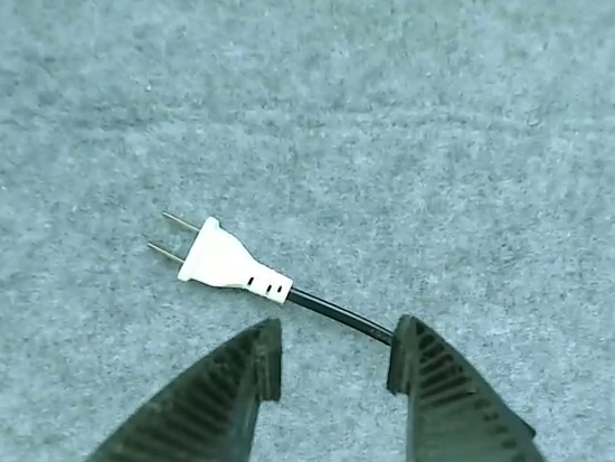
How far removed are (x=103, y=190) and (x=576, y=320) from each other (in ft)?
0.637

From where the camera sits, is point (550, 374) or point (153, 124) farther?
point (550, 374)

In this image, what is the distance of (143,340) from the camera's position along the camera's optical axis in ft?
0.635

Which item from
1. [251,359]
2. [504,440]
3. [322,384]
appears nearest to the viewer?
[504,440]

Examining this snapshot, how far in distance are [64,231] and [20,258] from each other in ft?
0.061

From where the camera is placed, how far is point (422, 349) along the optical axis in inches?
4.48

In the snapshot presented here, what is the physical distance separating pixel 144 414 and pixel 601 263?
0.190 meters

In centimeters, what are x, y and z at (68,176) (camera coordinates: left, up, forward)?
(8.4, 1.9, 18.0)

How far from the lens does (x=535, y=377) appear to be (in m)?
0.212

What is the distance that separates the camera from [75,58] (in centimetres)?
17.4

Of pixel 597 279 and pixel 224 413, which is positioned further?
pixel 597 279

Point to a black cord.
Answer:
[337, 313]

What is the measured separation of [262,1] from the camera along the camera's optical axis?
17.6 cm

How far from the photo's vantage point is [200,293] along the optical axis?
0.630ft

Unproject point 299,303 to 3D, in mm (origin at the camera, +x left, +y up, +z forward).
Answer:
(3, -28, 192)

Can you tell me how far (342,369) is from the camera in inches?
8.02

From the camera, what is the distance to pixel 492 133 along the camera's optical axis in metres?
0.192

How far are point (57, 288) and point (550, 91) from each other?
19.8 centimetres
